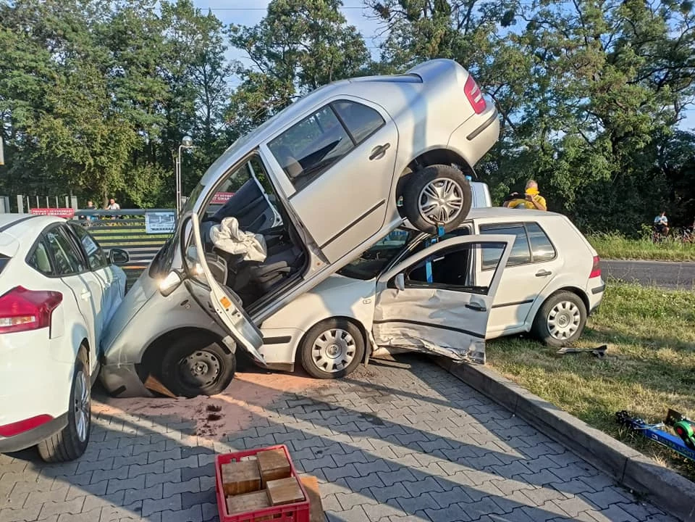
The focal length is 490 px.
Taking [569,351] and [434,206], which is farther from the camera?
[569,351]

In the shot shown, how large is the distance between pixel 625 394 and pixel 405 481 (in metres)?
2.34

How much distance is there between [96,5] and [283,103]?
46.7 ft

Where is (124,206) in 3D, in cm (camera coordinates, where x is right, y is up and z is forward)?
(-1298, 318, 2875)

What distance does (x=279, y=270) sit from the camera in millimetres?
4781

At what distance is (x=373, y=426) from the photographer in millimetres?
3988

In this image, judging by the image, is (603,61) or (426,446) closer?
(426,446)

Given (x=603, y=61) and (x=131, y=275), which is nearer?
(x=131, y=275)

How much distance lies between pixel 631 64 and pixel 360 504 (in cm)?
2520

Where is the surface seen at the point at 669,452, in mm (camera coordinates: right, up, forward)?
(2173, -1293, 3340)

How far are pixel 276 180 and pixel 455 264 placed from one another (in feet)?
6.93

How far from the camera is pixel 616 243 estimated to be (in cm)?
1711

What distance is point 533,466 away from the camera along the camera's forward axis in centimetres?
341

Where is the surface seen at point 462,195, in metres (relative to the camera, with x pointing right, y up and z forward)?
(1.09, 0.62, 4.68)

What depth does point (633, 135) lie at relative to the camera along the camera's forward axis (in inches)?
884

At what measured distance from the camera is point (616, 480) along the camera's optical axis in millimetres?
3240

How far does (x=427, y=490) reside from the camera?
3.12 metres

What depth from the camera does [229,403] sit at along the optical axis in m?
4.43

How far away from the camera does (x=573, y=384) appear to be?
453cm

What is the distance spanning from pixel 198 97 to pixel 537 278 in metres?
27.4

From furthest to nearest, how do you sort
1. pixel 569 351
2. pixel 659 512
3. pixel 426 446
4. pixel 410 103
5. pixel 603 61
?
1. pixel 603 61
2. pixel 569 351
3. pixel 410 103
4. pixel 426 446
5. pixel 659 512

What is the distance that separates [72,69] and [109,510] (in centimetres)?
2766

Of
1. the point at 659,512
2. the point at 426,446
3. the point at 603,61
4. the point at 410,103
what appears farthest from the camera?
the point at 603,61
